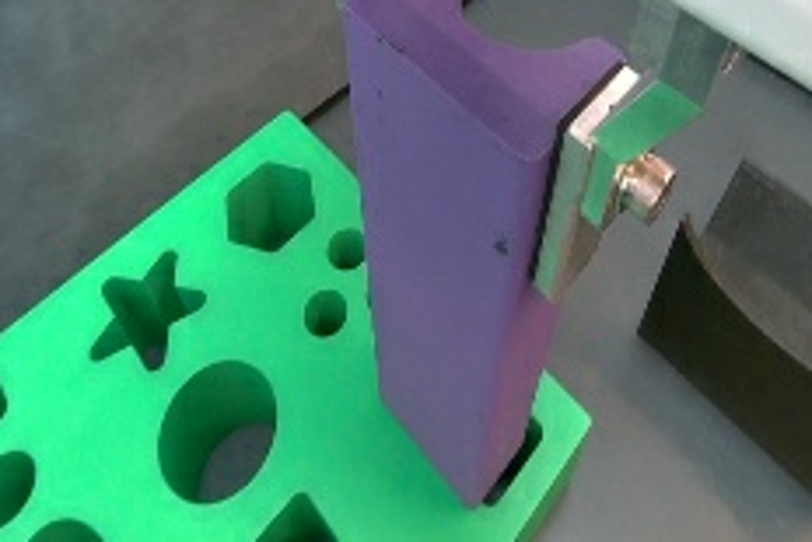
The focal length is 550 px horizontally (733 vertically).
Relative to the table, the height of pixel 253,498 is 48 mm.
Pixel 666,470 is 0 mm above the table.
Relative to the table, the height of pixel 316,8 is 37 mm.
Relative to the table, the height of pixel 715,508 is 0 mm.
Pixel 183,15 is 66 mm above the table.
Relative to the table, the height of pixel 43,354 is 48 mm.
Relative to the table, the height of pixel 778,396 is 34 mm.
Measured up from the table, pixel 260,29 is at 44 mm.
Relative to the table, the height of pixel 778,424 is 21 mm.
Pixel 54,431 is 48 mm above the table.
